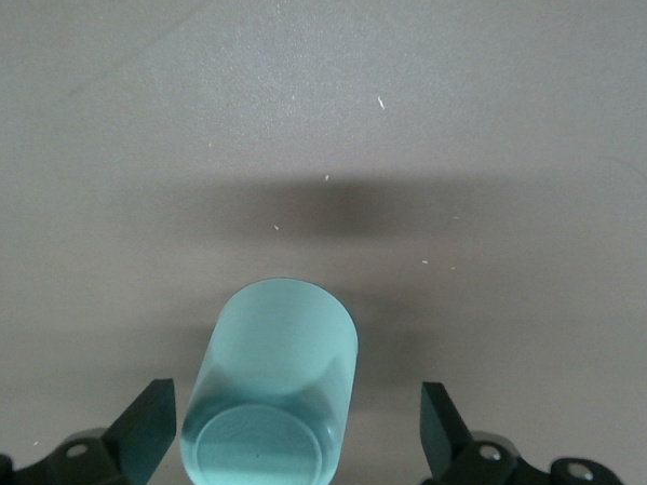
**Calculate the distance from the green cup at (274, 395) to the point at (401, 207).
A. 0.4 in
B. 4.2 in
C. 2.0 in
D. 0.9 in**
B.

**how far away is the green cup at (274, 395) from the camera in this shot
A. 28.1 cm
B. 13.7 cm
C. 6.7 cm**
B.

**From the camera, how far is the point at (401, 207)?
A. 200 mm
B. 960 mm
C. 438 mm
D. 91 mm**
A.

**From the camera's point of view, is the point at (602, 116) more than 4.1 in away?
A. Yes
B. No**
A.

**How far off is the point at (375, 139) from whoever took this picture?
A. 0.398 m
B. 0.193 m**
B.

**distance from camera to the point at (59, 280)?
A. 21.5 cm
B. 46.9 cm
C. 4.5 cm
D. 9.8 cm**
A.

